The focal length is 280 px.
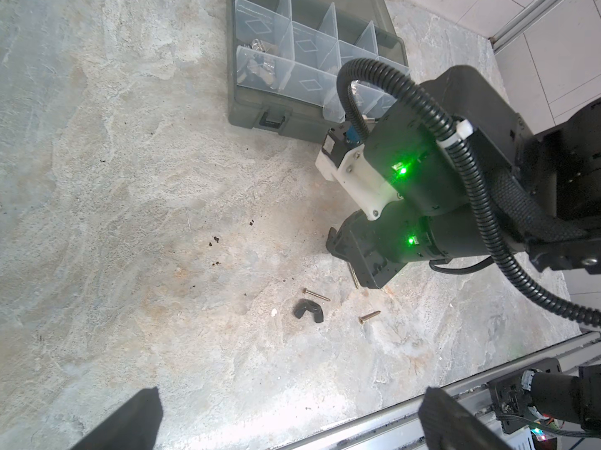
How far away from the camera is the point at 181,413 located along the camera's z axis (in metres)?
0.251

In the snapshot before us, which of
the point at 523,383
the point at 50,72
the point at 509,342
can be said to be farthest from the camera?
the point at 509,342

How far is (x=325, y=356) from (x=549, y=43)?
90.8cm

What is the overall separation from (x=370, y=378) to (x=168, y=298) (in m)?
0.264

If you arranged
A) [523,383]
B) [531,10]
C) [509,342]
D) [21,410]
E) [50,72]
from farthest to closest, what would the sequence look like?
[531,10], [509,342], [523,383], [50,72], [21,410]

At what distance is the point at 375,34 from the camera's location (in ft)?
1.615

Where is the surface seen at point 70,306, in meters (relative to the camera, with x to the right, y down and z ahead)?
(-0.206, 0.068, 0.237)

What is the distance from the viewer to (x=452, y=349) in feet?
1.406

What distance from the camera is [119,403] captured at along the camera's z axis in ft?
0.764

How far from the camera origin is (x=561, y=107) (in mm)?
710

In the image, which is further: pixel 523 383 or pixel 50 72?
pixel 523 383

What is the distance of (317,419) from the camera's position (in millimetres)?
306

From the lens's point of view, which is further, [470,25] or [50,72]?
[470,25]

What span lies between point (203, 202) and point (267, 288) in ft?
0.387

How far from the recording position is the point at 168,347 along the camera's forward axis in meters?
0.261

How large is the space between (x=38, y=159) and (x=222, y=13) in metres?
0.297

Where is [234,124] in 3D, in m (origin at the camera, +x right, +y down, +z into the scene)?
(-0.086, -0.118, 0.360)

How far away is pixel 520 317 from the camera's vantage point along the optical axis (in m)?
0.530

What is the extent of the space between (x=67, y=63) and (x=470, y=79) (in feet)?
1.229

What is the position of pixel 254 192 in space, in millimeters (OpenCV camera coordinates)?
(-59, -36, 350)

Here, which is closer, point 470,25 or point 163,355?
point 163,355

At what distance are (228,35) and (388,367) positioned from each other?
18.13 inches

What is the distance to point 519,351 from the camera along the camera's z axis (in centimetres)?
50.3
